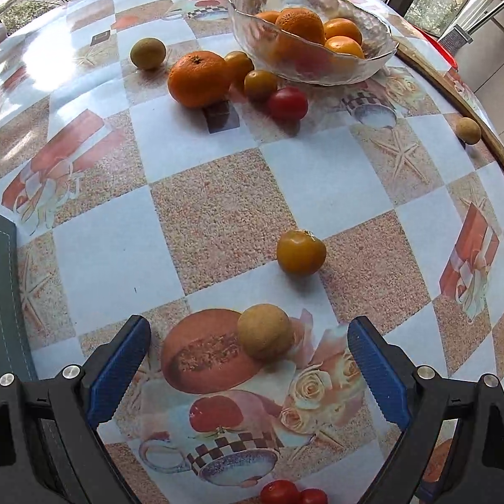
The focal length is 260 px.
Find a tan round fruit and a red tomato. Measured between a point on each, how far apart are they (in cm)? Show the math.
Tan round fruit: pixel (266, 332), depth ≈ 10.0 cm
Red tomato: pixel (287, 103), depth ≈ 13.2 cm
Offset across the image ≈ 11.8 cm
Depth offset = 13.2 - 10.0 = 3.2 cm
Distance = √(offset across the image² + depth offset²) = √(11.8² + 3.2²) = 12.2 cm
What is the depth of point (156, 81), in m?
0.147
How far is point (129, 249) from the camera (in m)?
0.122
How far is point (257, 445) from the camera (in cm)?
10.5
